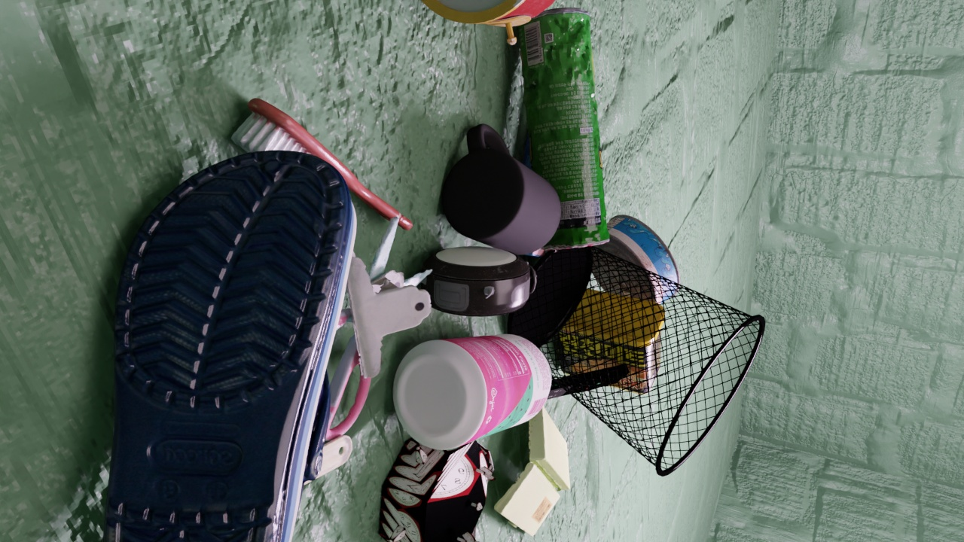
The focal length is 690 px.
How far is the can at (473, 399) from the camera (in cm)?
62.0
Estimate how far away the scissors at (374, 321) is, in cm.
47.2
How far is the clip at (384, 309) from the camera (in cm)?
48.2
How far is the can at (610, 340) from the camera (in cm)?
88.3
